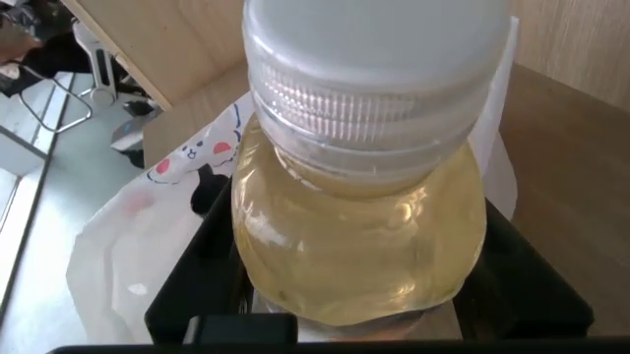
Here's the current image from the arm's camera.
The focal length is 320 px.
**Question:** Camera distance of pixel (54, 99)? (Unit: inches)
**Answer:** Approx. 103.5 inches.

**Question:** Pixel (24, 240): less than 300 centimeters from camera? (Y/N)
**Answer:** Y.

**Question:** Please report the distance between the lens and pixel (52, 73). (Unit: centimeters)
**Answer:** Approx. 205.5 centimeters.

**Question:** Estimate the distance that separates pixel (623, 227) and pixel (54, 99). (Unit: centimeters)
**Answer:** Approx. 340.7 centimeters.

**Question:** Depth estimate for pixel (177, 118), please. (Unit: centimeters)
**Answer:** Approx. 57.4 centimeters.

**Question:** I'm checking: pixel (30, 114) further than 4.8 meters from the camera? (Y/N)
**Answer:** N.

